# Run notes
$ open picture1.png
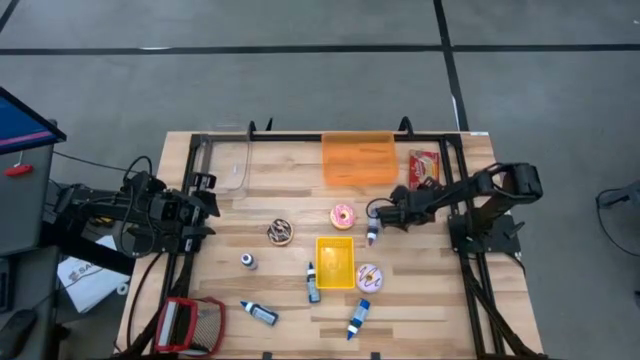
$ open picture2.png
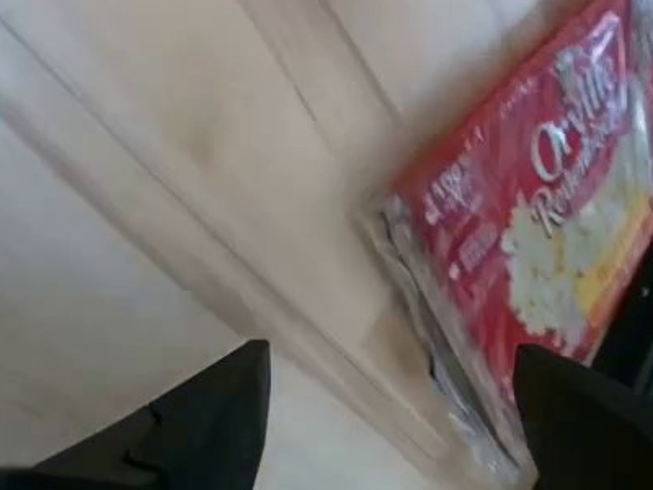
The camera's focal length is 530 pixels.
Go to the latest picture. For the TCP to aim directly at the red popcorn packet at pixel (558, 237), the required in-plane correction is 6 cm right and 0 cm up.
